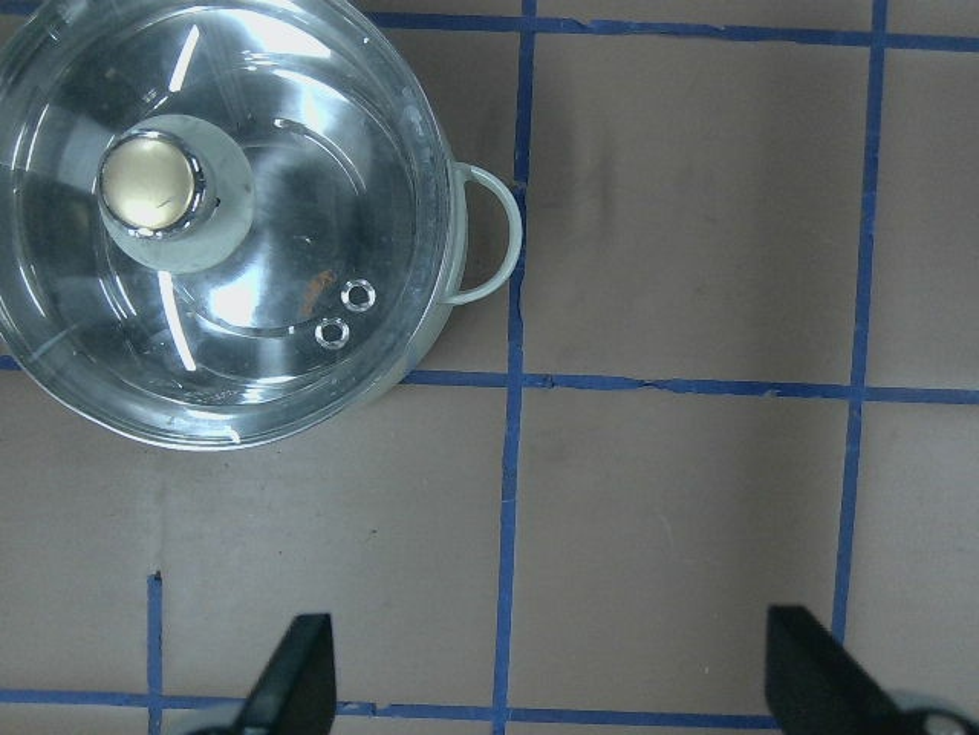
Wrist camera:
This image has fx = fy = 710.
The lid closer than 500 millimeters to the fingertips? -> Yep
